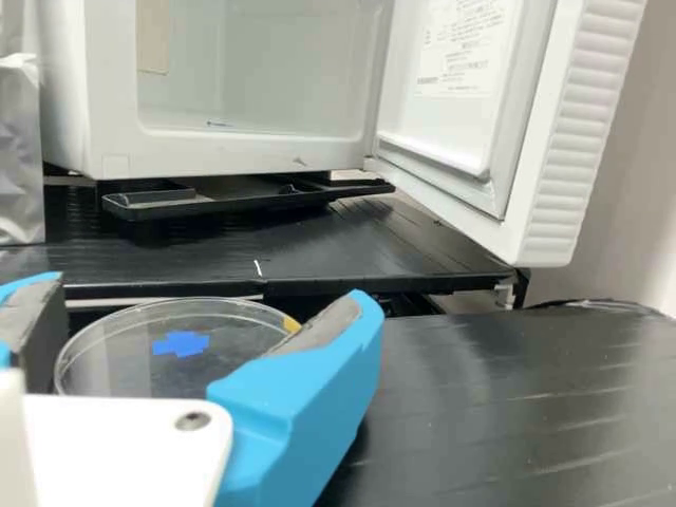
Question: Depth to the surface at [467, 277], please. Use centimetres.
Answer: 33.4

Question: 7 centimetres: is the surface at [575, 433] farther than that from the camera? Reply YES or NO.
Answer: YES.

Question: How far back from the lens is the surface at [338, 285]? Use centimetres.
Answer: 30.7

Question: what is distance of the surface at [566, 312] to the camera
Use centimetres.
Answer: 27.8

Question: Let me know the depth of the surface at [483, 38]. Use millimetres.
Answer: 299

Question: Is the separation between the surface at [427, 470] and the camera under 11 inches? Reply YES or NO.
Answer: YES.

